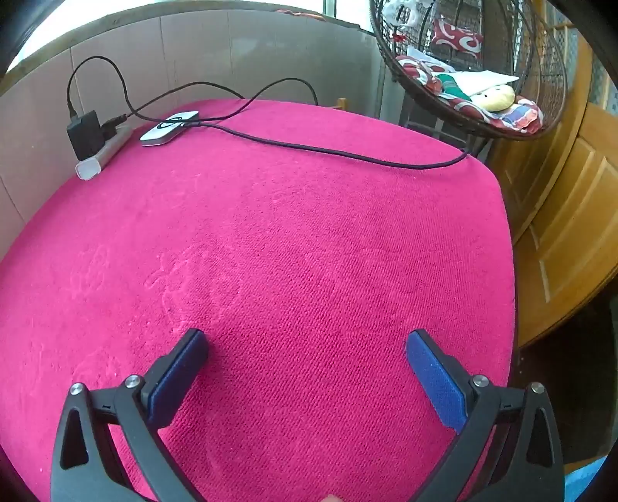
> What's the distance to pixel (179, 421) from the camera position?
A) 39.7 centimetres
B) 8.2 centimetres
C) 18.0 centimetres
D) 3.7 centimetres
B
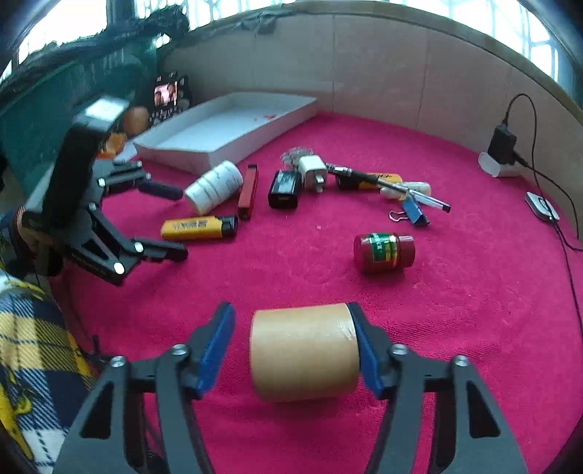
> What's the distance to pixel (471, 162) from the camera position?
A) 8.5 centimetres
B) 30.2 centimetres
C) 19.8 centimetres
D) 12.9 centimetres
B
